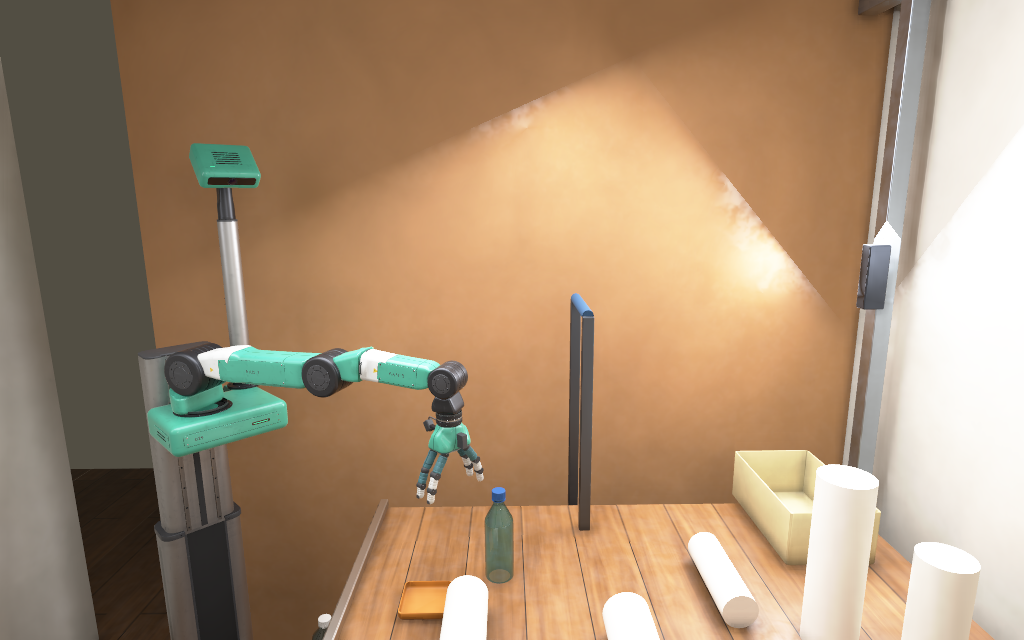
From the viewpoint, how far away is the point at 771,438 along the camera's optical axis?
2.010 metres

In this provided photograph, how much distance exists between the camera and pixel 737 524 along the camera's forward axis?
1.637m

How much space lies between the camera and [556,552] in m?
1.514

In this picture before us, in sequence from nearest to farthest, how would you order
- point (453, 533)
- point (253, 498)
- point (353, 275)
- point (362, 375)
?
1. point (362, 375)
2. point (453, 533)
3. point (353, 275)
4. point (253, 498)

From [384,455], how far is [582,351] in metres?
0.871

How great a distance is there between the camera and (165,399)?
5.197ft

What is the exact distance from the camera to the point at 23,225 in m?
1.962

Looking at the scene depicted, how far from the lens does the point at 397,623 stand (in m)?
1.266

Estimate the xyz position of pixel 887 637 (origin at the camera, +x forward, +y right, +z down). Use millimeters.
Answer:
(1216, 766, 648)

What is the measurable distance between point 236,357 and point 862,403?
1.728 meters

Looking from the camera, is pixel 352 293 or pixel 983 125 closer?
pixel 983 125

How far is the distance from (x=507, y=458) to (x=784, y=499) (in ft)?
2.826

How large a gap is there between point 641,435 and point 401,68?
1.386m

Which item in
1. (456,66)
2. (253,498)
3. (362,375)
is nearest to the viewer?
(362,375)

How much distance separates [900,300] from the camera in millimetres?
1725

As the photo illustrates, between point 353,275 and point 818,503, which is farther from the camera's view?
point 353,275

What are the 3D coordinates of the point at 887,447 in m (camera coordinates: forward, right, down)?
(1.790, 1.128, 0.383)

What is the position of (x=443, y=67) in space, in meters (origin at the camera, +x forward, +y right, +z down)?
(1.762, -0.203, -0.747)

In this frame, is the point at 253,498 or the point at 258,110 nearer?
the point at 258,110

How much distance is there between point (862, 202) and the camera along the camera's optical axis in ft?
6.083

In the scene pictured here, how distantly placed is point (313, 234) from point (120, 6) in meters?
0.830

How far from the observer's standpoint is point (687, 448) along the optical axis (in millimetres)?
2015

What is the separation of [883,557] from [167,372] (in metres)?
1.845
